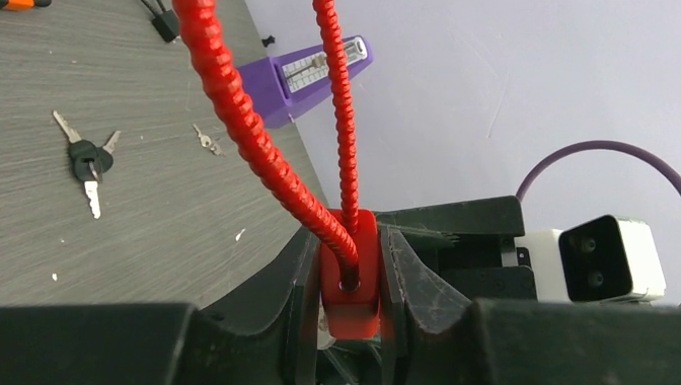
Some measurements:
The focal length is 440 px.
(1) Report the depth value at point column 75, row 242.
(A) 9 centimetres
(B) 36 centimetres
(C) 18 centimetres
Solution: (B)
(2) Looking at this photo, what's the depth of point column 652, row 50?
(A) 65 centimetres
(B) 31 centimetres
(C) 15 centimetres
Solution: (A)
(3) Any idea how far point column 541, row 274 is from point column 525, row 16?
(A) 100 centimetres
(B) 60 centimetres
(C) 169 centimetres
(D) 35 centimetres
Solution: (B)
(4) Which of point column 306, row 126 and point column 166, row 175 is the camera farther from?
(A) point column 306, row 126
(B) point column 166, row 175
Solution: (A)
